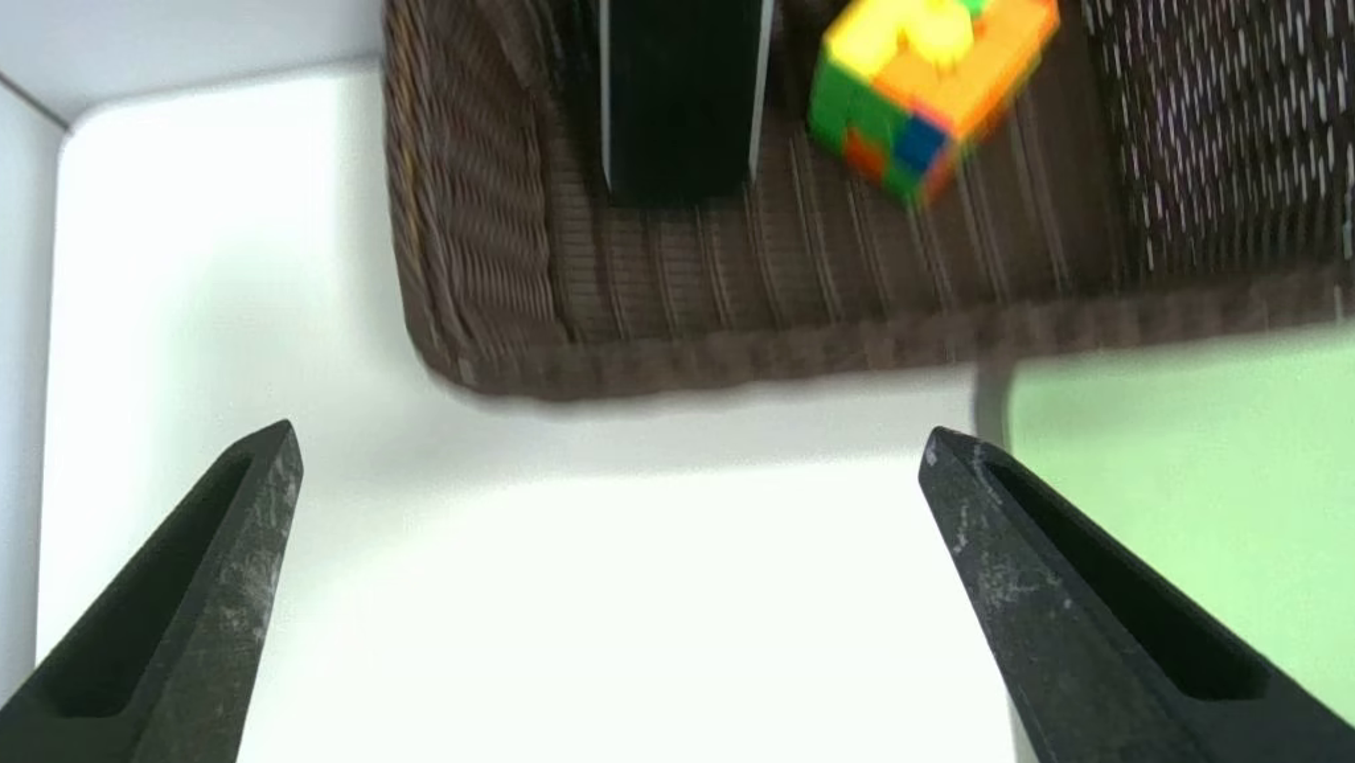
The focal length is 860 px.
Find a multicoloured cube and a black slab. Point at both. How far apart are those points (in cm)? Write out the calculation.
Multicoloured cube: at (928, 81), depth: about 29.3 cm
Black slab: at (680, 93), depth: about 31.3 cm
Difference in the image plane: about 8.3 cm
Depth difference = 31.3 - 29.3 = 2.0 cm
Distance = sqrt(difference in the image plane^2 + depth difference^2) = sqrt(8.3^2 + 2.0^2) = 8.5 cm
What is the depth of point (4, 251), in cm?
40.4
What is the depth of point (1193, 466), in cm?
31.9
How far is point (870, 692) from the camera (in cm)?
32.8
